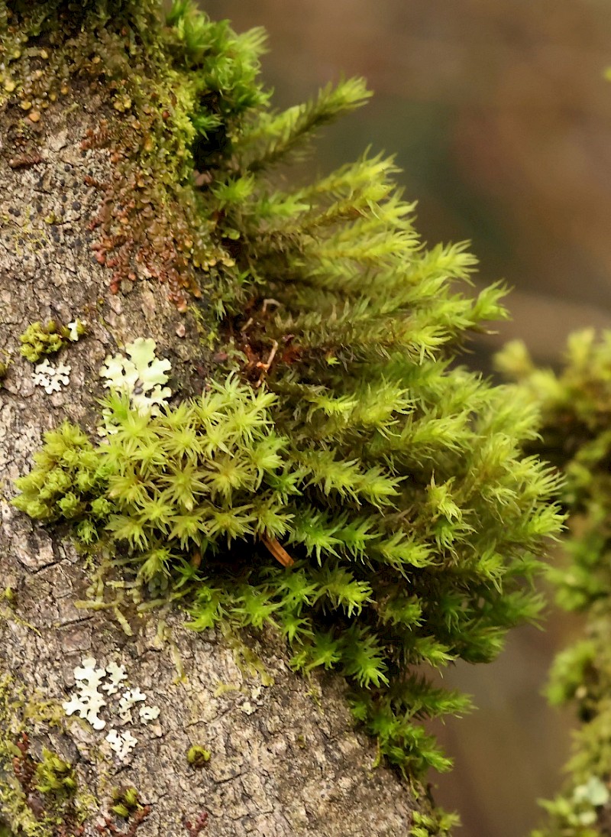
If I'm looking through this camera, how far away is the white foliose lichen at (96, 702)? 8.1 cm
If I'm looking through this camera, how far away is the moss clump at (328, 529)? 8.7 cm
